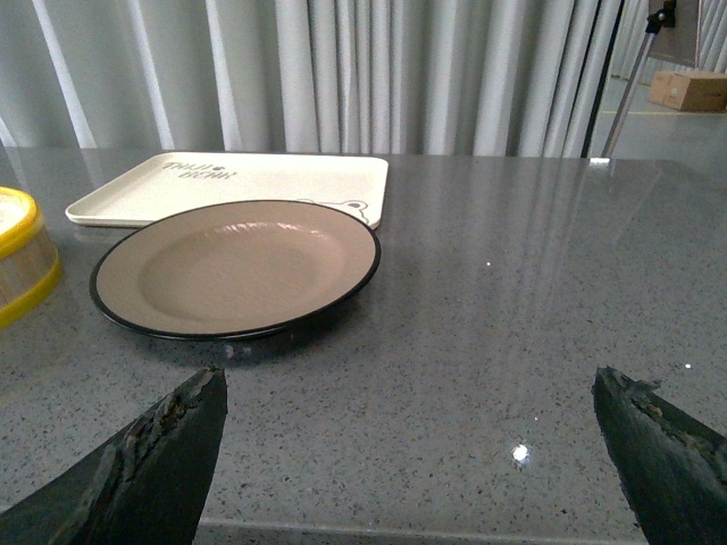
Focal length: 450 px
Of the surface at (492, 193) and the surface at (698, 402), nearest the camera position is the surface at (698, 402).
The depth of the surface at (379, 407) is 290 millimetres.
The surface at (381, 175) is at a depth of 669 millimetres.
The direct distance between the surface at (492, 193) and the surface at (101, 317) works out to 493 millimetres.
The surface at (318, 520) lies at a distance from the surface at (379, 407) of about 82 millimetres.
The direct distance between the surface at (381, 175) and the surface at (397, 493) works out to 506 millimetres.
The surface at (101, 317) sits 378 millimetres from the camera.
